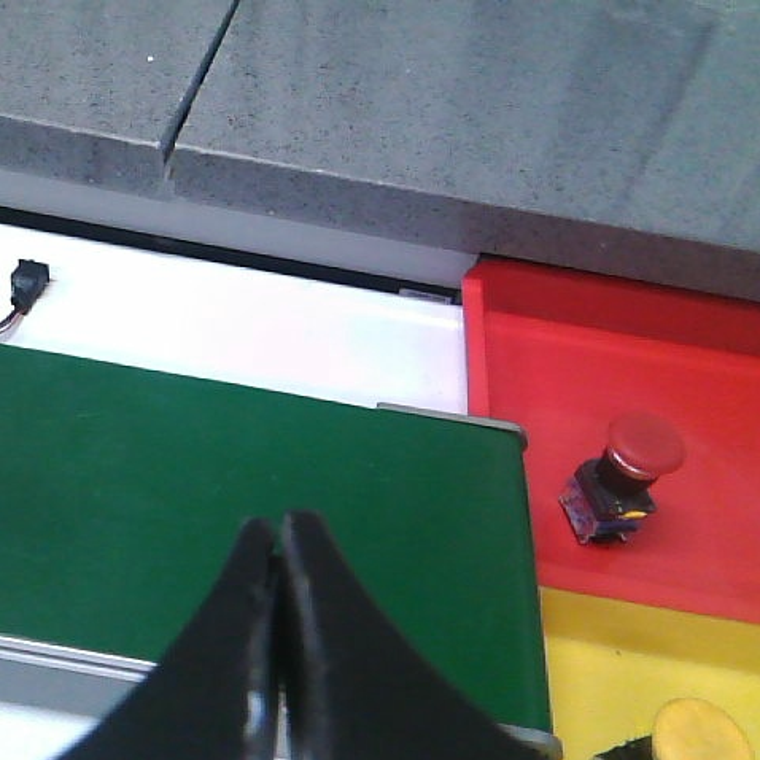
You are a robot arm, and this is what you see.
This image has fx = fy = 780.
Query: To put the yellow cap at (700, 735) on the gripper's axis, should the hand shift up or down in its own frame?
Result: down
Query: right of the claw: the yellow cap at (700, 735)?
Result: yes
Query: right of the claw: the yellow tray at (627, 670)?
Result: yes
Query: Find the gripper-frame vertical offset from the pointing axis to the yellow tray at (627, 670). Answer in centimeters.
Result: down: 21.0 cm
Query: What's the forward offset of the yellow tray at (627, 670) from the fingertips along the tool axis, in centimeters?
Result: about 21.8 cm
